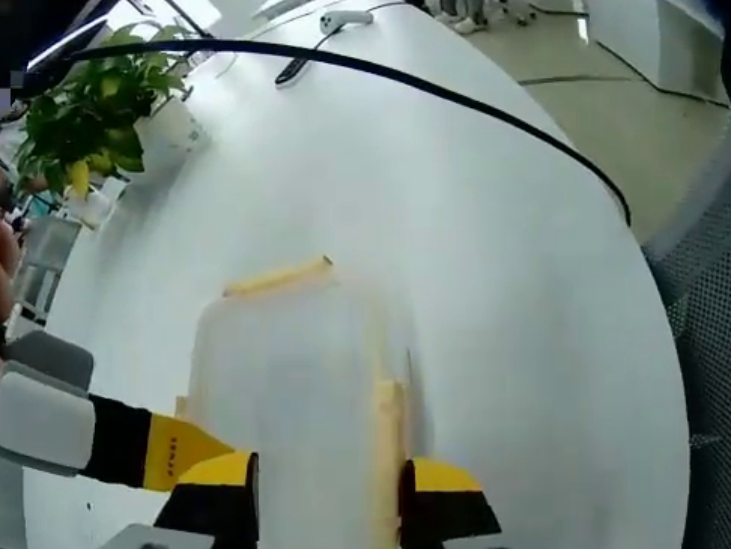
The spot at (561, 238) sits 0.185 metres from the camera.
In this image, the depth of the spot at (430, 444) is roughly 0.155 metres.
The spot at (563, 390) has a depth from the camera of 0.143 metres.
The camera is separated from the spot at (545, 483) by 0.121 metres.
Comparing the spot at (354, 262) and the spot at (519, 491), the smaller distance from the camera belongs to the spot at (519, 491).
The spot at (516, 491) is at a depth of 0.125 metres.
